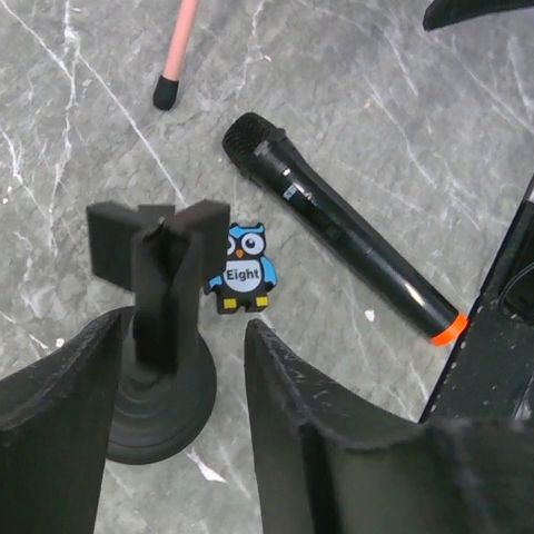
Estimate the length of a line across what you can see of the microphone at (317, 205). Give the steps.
Actual size ≈ 24.2 cm
Edges: (234, 122), (452, 340)
Apparent size = √((452 − 234)² + (340 − 122)²) = 308 px
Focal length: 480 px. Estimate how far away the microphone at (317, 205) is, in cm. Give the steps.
Distance from the camera = focal length × actual size / apparent size = 480 × 24.2 / 308 = 37.7 cm
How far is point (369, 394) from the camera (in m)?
0.370
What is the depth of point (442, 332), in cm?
36.9
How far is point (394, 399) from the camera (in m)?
0.372
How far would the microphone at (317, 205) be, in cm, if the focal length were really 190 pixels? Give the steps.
Distance from the camera = focal length × actual size / apparent size = 190 × 24.2 / 308 = 14.9 cm
